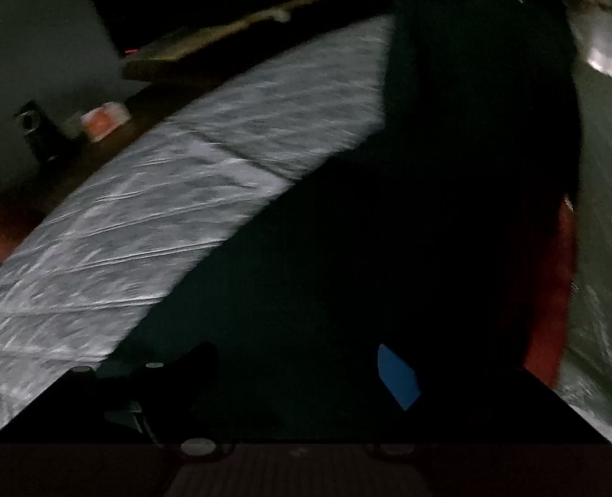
Operator: I want the depth gap: how far behind pixel column 254, row 295 is pixel column 166, row 171? Spell it out.
Robot: Twelve centimetres.
Operator: For this image, determine the depth of pixel column 265, row 248. Spell it out.
Robot: Twenty-two centimetres.
Operator: Which one is more distant from the lens: pixel column 311, row 322 or pixel column 40, row 199?
Robot: Pixel column 40, row 199.
Operator: Please report the distance between the lens and pixel column 425, row 486. Spell it out.
Robot: Four centimetres.
